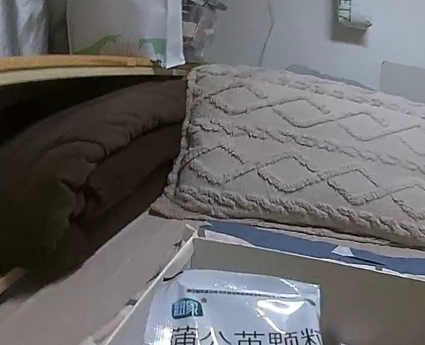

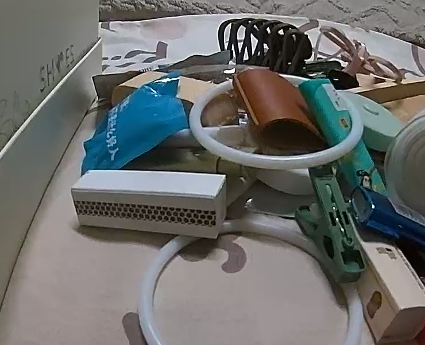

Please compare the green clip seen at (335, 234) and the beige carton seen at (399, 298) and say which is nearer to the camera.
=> beige carton
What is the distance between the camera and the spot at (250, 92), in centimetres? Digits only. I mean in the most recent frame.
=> 16.6
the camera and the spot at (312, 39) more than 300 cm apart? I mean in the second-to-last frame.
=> nope
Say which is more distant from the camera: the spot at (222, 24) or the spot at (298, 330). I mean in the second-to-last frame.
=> spot at (222, 24)
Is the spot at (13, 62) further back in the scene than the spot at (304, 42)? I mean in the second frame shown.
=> nope
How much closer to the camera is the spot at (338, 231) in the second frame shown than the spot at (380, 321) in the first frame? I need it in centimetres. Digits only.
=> 15.1
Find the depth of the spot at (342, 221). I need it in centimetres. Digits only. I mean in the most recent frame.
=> 12.5
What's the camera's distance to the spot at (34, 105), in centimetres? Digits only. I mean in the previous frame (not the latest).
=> 61.5
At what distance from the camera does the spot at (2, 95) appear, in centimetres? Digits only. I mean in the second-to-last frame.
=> 56.9
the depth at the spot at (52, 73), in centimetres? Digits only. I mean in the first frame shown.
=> 47.3
